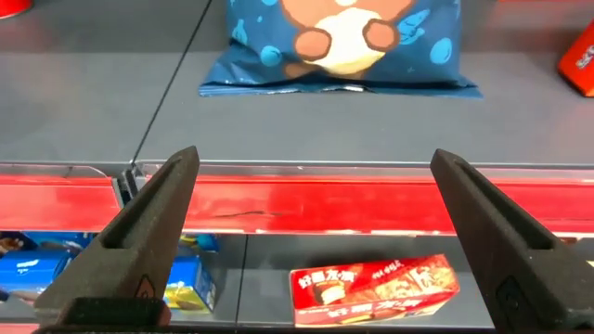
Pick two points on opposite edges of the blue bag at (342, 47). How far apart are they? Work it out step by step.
True size ≈ 16.4 cm
Edge pixels: (229, 47), (459, 48)
Size in pixels = sqrt((459 - 229)^2 + (48 - 47)^2) = 230 px
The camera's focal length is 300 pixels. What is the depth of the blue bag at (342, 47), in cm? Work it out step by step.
Depth = focal length * true size / size in pixels = 300 * 16.4 / 230 = 21.4 cm
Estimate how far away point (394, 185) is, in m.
0.190
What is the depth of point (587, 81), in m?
0.225
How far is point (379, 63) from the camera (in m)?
0.210
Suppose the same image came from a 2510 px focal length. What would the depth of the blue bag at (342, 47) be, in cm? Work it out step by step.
Depth = focal length * true size / size in pixels = 2510 * 16.4 / 230 = 179.0 cm
